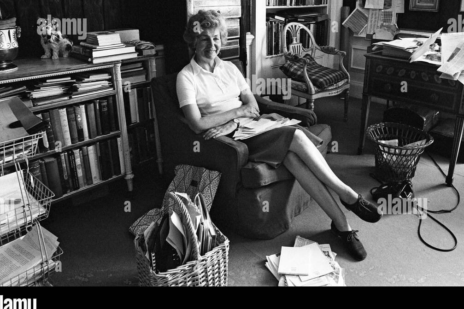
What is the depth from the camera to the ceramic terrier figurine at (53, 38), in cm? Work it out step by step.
Edges: (55, 18), (55, 59)
Actual size across the view ≈ 25.2 cm
Size in the image = 59 − 18 = 41 px
Focal length ≈ 370 px
Depth = focal length × actual size ÷ size in the image = 370 × 25.2 ÷ 41 = 227.4 cm
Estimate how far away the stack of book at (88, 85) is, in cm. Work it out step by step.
Edges: (70, 87), (111, 79)
Actual size across the view ≈ 25.0 cm
Size in the image = √((111 − 70)² + (87 − 79)²) = 42 px
Depth = focal length × actual size ÷ size in the image = 370 × 25.0 ÷ 42 = 220.2 cm
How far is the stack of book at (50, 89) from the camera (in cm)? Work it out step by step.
Edges: (26, 92), (74, 82)
Actual size across the view ≈ 27.3 cm
Size in the image = √((74 − 26)² + (92 − 82)²) = 49 px
Depth = focal length × actual size ÷ size in the image = 370 × 27.3 ÷ 49 = 206.1 cm
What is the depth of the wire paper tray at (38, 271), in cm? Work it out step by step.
Edges: (2, 286), (61, 248)
Actual size across the view ≈ 29.3 cm
Size in the image = √((61 − 2)² + (286 − 248)²) = 70 px
Depth = focal length × actual size ÷ size in the image = 370 × 29.3 ÷ 70 = 154.9 cm
